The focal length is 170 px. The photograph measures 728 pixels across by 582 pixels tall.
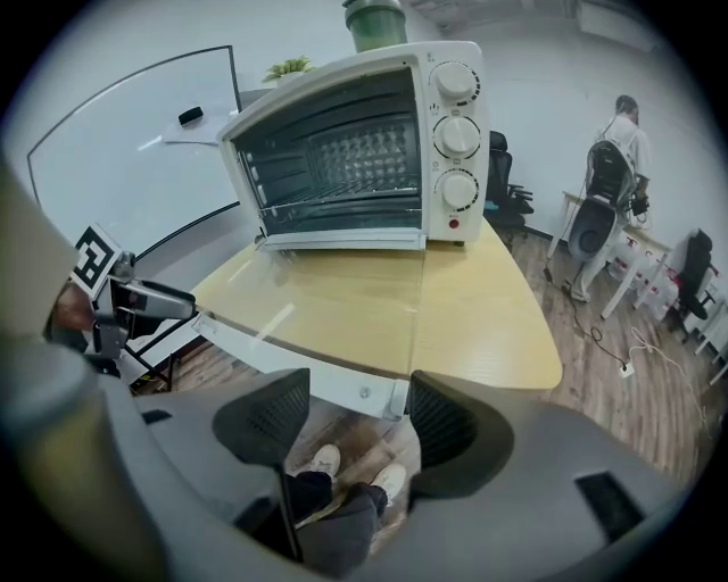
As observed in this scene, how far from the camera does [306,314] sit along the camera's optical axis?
0.19 meters

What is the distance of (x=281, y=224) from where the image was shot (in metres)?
0.32

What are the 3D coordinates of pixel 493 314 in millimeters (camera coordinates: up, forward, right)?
(-30, 148, 130)

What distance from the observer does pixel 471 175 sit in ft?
0.52

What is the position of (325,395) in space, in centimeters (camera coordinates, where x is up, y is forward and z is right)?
(-9.1, 12.5, -3.1)

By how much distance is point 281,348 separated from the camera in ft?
0.53

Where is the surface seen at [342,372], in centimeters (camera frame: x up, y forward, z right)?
(-7.3, 13.3, -1.7)

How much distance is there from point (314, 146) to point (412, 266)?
43.7 centimetres

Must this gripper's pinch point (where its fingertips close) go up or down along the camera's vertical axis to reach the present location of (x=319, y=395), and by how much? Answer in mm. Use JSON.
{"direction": "down", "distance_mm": 41}

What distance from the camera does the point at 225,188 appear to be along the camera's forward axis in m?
0.65

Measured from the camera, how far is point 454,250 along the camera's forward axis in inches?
9.51

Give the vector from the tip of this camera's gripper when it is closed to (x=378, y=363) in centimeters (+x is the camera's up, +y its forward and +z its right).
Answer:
(-1.3, 2.9, 1.9)

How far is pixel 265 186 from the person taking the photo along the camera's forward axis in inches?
12.26

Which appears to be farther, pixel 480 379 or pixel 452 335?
pixel 452 335

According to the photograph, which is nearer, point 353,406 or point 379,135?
point 353,406

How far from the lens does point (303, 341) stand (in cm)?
16.3

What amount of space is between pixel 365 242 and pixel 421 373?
0.662 ft

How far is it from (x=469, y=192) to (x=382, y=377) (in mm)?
212

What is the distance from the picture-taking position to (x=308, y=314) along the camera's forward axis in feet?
0.63

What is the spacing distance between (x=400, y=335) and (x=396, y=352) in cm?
1.7

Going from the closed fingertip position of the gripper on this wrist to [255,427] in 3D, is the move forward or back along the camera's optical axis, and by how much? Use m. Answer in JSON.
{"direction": "back", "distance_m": 0.062}

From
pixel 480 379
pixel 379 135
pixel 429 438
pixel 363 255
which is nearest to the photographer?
pixel 429 438

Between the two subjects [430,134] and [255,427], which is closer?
[255,427]

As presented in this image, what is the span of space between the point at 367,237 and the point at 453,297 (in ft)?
0.49

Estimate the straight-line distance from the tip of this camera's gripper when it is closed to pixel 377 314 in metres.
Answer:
0.07

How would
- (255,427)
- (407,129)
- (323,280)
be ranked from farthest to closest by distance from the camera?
(407,129) > (323,280) > (255,427)

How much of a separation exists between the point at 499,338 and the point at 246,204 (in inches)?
17.68
